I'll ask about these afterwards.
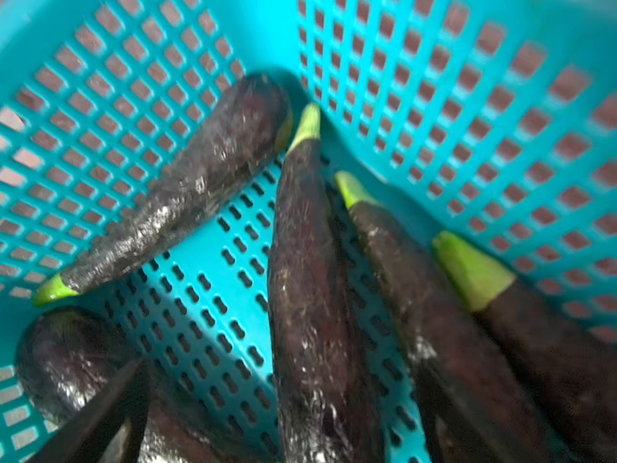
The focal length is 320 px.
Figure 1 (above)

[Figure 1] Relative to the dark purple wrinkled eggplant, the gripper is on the left.
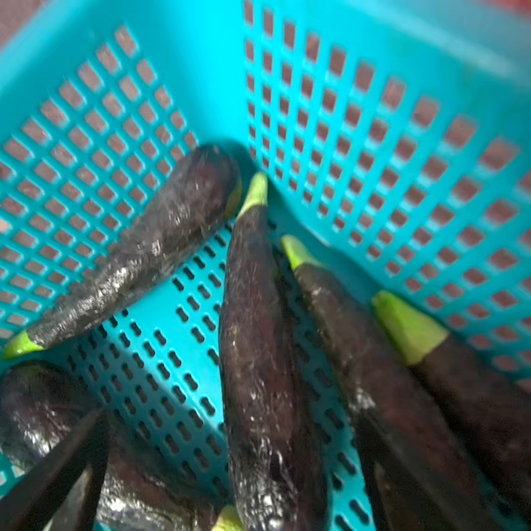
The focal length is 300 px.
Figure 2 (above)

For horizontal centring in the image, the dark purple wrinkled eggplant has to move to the left.
